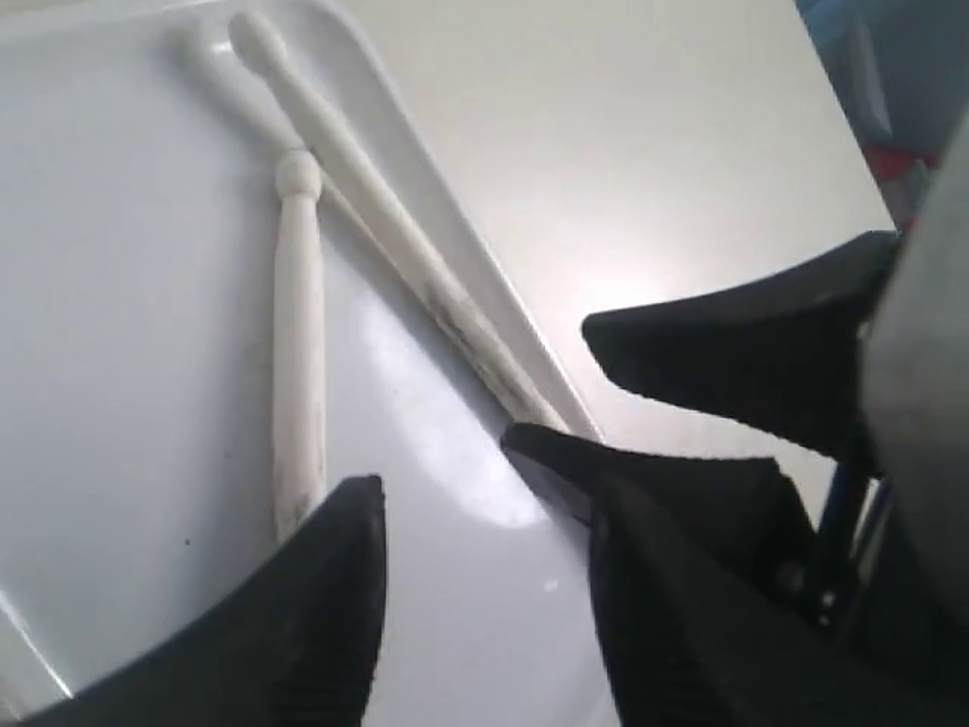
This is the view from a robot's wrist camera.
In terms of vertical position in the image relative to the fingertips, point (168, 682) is further down.
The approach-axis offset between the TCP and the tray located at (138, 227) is 9.4 centimetres.
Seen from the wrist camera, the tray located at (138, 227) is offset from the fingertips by 9.2 centimetres left.
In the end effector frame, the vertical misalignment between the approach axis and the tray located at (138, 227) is 2.7 centimetres up.
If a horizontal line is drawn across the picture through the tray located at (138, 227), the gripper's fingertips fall below it.
